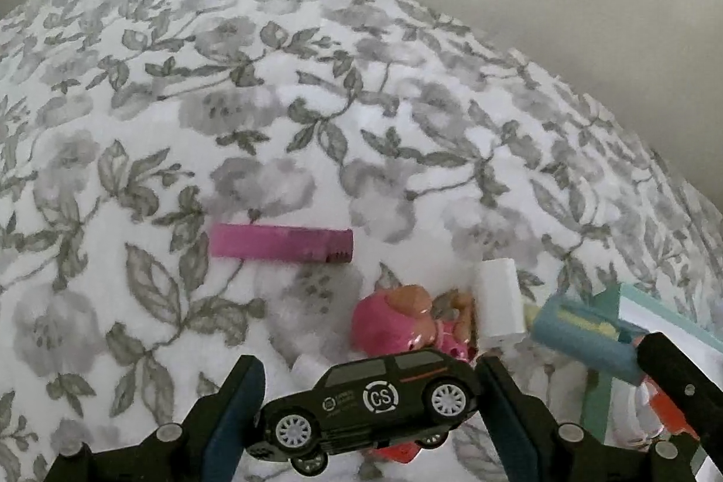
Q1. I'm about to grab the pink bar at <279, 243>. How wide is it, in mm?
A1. about 20 mm

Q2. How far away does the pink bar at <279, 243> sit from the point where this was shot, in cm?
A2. about 19.5 cm

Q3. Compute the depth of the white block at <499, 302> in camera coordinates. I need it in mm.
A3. about 178 mm

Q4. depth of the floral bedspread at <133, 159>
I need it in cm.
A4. about 20.0 cm

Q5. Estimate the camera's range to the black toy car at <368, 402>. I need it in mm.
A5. about 95 mm

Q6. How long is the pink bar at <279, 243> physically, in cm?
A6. about 8.1 cm

